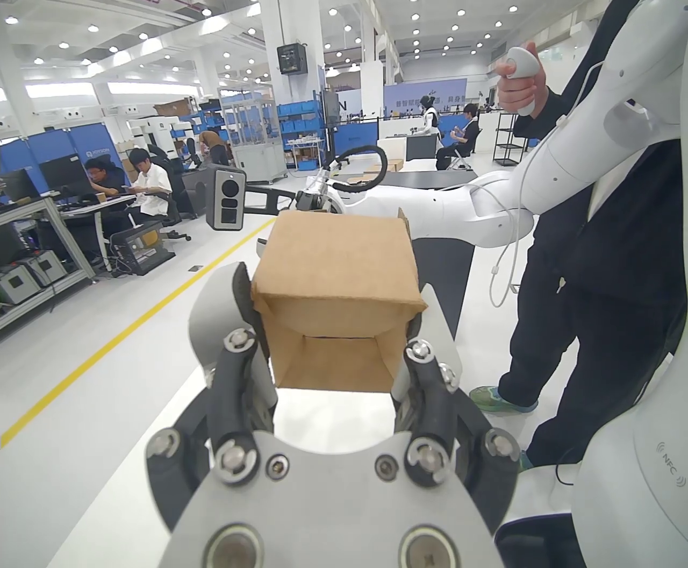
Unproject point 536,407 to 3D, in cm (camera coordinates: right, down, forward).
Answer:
(93.2, 56.2, 114.3)

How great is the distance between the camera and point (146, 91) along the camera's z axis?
5325 mm

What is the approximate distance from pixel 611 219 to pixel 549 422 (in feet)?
2.509

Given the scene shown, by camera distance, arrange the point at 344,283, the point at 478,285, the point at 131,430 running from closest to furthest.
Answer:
the point at 344,283, the point at 131,430, the point at 478,285

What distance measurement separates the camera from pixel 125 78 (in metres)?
5.034

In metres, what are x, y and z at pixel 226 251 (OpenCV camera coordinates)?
(-1.199, -0.392, 2.801)

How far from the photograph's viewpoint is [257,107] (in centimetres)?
474.0

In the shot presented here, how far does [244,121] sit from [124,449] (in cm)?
544.9

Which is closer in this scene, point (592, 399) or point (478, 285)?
point (592, 399)

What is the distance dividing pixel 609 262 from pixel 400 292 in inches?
24.74

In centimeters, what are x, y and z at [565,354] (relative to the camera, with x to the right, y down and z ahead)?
(126.6, 37.2, 135.2)

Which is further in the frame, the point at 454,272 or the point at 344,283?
the point at 454,272

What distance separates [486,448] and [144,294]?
9.067 ft

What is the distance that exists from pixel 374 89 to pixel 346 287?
7.072m

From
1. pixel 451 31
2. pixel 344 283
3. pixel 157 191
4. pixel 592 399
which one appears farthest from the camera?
pixel 451 31

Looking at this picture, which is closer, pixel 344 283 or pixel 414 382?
pixel 414 382

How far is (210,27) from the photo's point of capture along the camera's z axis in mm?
4781

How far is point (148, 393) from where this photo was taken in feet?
4.509

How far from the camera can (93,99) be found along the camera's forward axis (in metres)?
4.780

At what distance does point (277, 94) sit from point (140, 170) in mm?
3373

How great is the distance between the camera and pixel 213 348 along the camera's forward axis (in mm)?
89

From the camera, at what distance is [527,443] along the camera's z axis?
40.34 inches

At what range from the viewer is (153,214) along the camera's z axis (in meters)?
2.786
